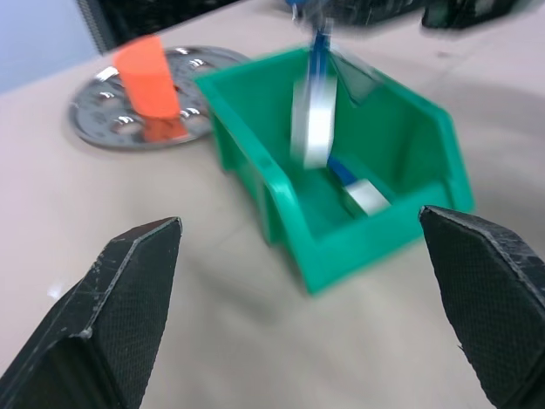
[request] Point to the bin.
[reply] column 289, row 214
[request] How far does point column 153, row 316 lie from the point of view of this shot (cm)?
[reply] That's 7.7 centimeters.
[request] i need the depth for point column 502, row 288
Report lengths in cm.
[reply] Approximately 6.5 centimeters.
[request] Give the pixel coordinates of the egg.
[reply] I don't see an egg.
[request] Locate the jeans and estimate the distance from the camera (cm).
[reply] I'd need a view that shows the jeans, and this one doesn't.
